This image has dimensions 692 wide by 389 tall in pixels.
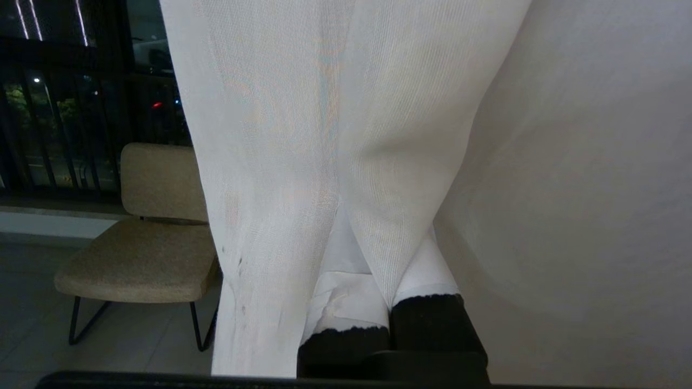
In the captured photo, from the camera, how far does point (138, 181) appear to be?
177.1 centimetres

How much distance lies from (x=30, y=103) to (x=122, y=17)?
721 millimetres

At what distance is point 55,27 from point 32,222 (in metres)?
1.171

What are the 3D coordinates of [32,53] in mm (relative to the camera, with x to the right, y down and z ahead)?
(-1561, -722, 1677)

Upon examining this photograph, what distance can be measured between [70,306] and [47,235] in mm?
651

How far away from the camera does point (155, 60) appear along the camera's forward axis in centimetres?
172.5

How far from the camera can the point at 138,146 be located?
5.682 feet

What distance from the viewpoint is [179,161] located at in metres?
1.751

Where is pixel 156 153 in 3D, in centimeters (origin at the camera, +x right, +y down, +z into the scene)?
(-97.2, -23.1, 173.6)

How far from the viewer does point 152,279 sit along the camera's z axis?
1.472m

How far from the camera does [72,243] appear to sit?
2106mm

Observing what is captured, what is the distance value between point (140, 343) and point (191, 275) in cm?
47.2

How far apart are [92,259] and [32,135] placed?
37.39 inches

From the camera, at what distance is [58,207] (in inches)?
79.70

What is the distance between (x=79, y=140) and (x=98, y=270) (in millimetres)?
885

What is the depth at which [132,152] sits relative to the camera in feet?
5.654

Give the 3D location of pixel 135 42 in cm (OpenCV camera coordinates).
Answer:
(-105.4, -77.2, 168.2)

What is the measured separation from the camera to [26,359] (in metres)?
1.504
